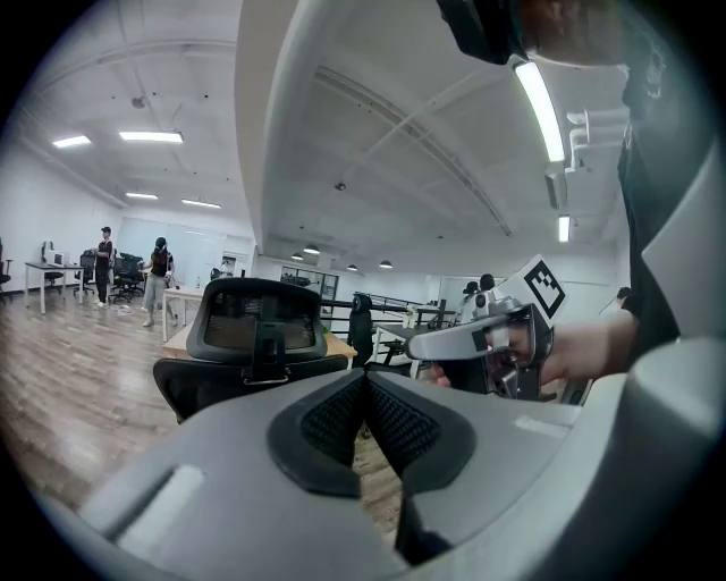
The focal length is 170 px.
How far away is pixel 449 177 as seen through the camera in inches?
115.60

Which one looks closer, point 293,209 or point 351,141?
point 351,141

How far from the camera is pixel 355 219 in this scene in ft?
18.146

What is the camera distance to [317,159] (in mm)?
2964

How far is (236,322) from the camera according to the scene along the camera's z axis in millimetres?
349

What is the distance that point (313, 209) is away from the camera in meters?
5.023

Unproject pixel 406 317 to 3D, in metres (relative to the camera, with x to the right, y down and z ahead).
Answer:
(0.707, 0.473, 2.684)

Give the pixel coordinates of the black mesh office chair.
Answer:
(260, 330)

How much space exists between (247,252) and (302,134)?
5.240 m

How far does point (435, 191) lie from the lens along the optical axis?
3.522m

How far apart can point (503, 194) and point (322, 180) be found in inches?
162.36

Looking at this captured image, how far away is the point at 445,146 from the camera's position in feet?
6.893

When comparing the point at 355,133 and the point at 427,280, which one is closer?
the point at 355,133

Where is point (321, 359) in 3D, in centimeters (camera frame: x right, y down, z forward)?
(-12.0, 20.8, 47.1)

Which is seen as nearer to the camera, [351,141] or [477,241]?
[351,141]

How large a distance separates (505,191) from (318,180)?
4.217 metres

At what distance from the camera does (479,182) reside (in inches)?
105.95

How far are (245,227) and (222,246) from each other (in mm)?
1155
